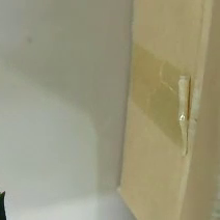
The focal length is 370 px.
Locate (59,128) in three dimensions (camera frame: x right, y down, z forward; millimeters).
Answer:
(-36, 13, 267)

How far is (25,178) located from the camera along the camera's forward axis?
0.268m

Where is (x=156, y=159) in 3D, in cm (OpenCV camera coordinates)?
(3.1, 3.2, 24.4)

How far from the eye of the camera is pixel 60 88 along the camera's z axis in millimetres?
257

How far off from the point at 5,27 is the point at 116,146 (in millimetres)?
127

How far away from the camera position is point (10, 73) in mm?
239

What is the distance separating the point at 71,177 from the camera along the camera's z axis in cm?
28.4

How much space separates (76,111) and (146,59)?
63 millimetres

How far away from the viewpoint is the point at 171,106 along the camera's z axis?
0.218 metres

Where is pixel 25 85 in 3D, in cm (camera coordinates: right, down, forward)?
(-5.6, -1.7, 24.6)

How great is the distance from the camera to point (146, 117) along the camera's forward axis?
0.833 ft

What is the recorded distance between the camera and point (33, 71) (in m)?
0.245

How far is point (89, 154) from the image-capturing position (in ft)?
0.933

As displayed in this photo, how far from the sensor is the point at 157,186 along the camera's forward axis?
0.244 m
